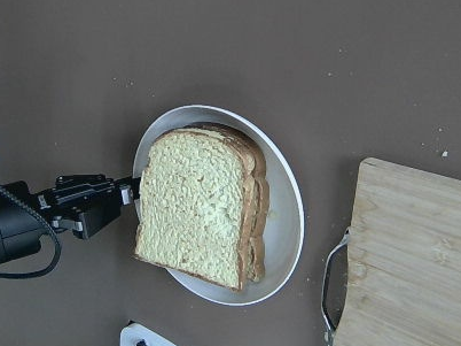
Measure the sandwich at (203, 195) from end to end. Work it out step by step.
Real span ≈ 14.6 cm
Endpoints: (198, 277), (208, 125)
Apparent span = √((208 - 198)² + (277 - 125)²) = 152 px
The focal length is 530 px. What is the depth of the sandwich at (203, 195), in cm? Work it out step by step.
Distance from the camera = focal length · real span / apparent span = 530 · 14.6 / 152 = 50.9 cm
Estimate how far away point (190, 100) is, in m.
0.553
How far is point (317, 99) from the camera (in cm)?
46.1
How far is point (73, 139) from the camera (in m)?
0.686
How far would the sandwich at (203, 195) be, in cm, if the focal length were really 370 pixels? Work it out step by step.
Distance from the camera = focal length · real span / apparent span = 370 · 14.6 / 152 = 35.5 cm
